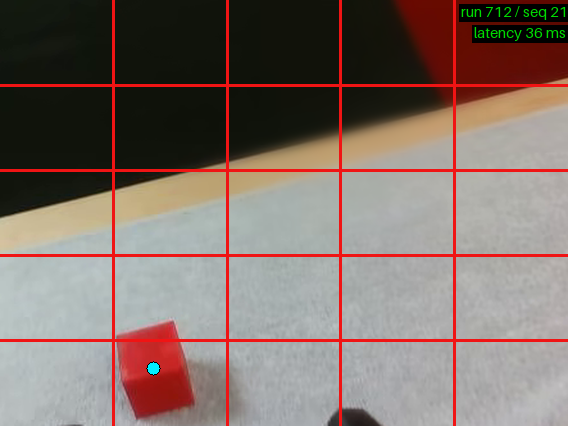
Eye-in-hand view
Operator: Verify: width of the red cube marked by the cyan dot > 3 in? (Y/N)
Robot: N
